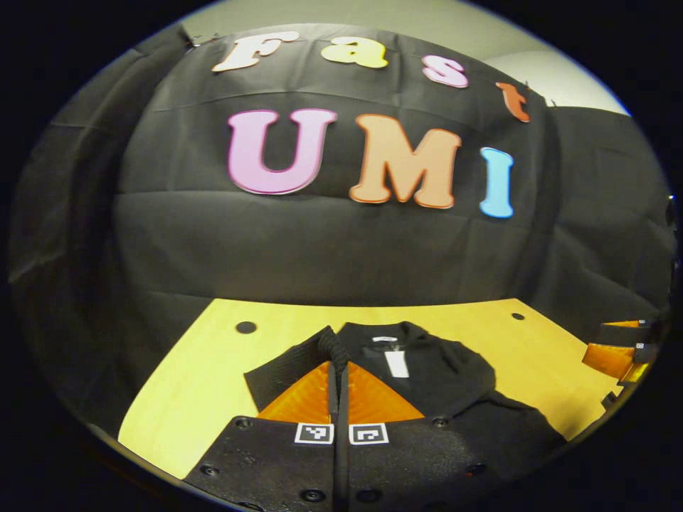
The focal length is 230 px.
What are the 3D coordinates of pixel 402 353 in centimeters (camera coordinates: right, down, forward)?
(11.7, 21.2, 38.4)

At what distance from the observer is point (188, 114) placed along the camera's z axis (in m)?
0.448

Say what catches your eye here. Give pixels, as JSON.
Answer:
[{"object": "black sleeve", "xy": [294, 359]}]

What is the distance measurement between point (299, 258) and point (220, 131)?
49.3 centimetres

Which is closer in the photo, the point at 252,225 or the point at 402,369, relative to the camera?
the point at 402,369

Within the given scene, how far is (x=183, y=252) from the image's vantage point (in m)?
0.544

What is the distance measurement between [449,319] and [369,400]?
0.576m

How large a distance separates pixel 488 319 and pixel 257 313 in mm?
660

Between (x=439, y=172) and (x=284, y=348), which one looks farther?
(x=439, y=172)

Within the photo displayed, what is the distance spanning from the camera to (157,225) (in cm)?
50.7

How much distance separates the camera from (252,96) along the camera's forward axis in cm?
47.3

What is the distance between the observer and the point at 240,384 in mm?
277

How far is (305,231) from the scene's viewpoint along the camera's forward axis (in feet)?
1.924

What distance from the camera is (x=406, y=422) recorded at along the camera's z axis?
0.199ft

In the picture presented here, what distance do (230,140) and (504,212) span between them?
0.880 meters

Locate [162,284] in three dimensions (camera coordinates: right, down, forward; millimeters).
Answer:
(-570, 100, 548)

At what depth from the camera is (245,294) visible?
1.994ft

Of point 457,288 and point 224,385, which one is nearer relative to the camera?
point 224,385
